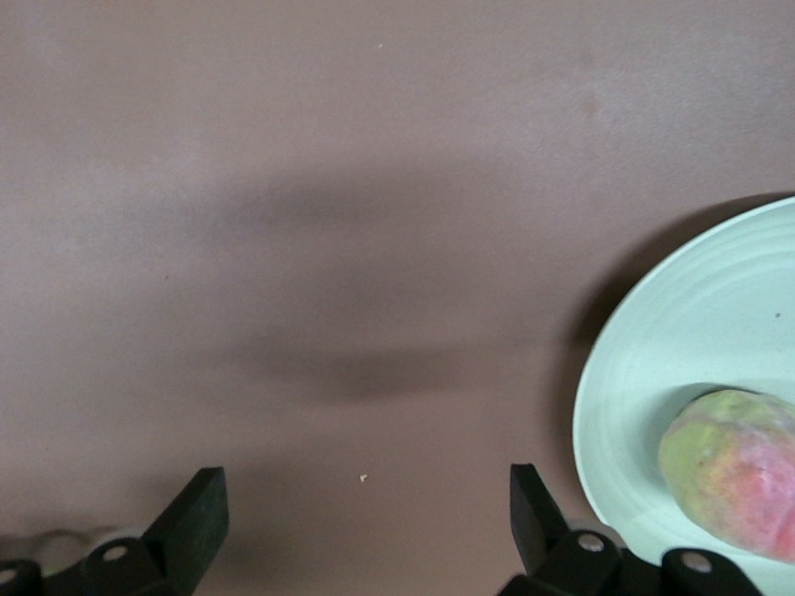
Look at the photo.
[INFO] lateral move to align with the peach at (735, 469): right by 6.3 inches
[INFO] fingertip plane to the peach at (735, 469): 1.8 inches
